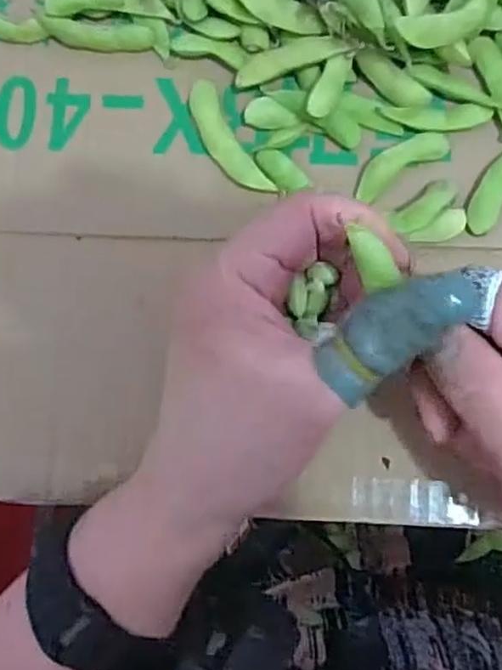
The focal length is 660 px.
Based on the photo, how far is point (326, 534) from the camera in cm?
52.5

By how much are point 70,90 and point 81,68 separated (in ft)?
0.038

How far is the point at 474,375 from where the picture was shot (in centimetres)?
20.9

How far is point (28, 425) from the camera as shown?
289 millimetres

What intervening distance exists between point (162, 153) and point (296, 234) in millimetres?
107

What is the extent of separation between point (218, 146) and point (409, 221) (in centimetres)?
8.9

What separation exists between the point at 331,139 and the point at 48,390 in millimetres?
164

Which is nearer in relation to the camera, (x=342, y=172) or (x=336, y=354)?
(x=336, y=354)

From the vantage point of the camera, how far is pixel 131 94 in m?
0.300

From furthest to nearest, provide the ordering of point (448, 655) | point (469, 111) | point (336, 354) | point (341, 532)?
point (341, 532)
point (448, 655)
point (469, 111)
point (336, 354)

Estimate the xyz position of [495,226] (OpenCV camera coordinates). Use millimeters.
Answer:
(104, -47, 279)

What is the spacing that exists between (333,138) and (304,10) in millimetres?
55

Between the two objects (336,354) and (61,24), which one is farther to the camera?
(61,24)

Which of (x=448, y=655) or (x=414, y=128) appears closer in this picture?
(x=414, y=128)

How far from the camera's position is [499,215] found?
0.279 meters

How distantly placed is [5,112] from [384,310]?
0.684ft

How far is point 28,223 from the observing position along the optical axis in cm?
29.6

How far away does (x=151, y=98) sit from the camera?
11.80 inches

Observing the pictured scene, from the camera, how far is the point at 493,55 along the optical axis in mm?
284

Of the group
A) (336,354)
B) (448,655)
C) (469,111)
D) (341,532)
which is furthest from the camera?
(341,532)

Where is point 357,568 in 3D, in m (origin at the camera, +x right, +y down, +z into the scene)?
(0.077, 0.167, 0.486)

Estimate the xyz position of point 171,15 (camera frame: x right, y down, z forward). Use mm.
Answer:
(-36, -146, 296)

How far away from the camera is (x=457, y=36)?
266 millimetres
